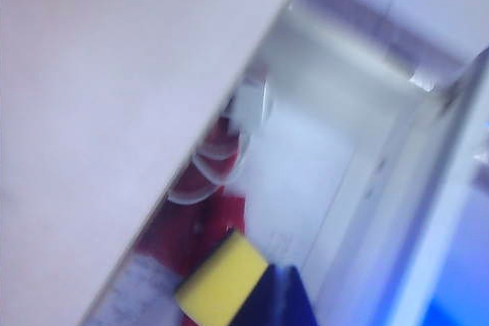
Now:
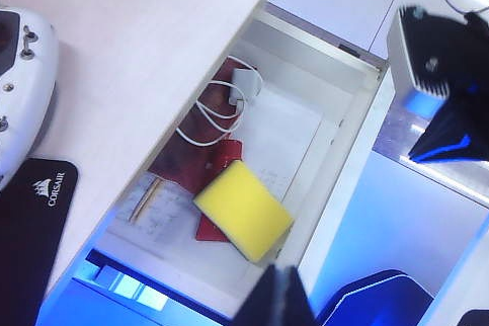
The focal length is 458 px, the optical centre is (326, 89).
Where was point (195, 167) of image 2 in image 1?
[178, 233]
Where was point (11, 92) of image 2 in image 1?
out of view
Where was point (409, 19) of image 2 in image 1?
moved
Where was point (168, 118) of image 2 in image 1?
[131, 226]
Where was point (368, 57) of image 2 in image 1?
[385, 23]
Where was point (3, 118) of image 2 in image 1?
out of view
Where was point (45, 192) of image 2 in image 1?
out of view
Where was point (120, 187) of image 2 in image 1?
out of view
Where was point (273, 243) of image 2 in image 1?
out of view
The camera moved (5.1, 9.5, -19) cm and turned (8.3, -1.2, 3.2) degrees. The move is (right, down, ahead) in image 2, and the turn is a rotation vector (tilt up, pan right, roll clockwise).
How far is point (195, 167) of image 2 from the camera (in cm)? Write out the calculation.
Same point in image 1: (178, 233)
Lens distortion: small
Corrected for the turn = (178, 233) rotated by (-8.3, 1.2, -3.2) degrees = (191, 317)
Disparity in y = 317 - 167 = 150 px
Pixels from centre = 317 - 89 = 228 px
Depth = (focal length · move down - pixels from centre · move ahead) / disparity = (458 · 9.5 - 228 · (-19)) / 150 = (4351 - (-4332)) / 150 = 8683 / 150 = 57.9 cm
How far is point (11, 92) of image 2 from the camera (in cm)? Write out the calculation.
Same point in image 1: out of view, so can't triangulate
Depth ≈ 36.9 cm
